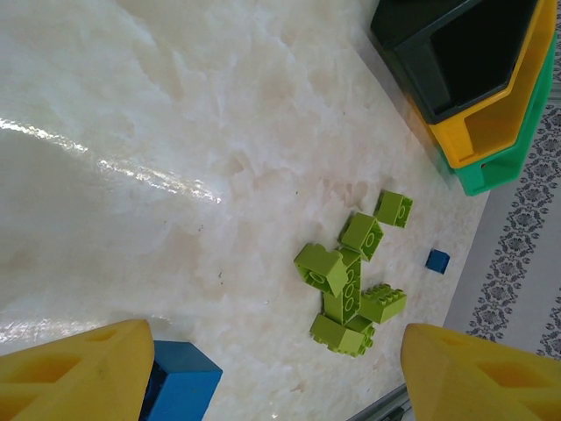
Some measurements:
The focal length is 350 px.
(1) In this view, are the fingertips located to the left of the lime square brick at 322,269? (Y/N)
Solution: Y
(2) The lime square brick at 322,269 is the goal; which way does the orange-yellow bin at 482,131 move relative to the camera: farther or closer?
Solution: closer
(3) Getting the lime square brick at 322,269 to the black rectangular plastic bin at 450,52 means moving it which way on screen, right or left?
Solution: right
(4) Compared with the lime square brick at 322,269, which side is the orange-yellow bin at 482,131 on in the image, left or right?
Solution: right
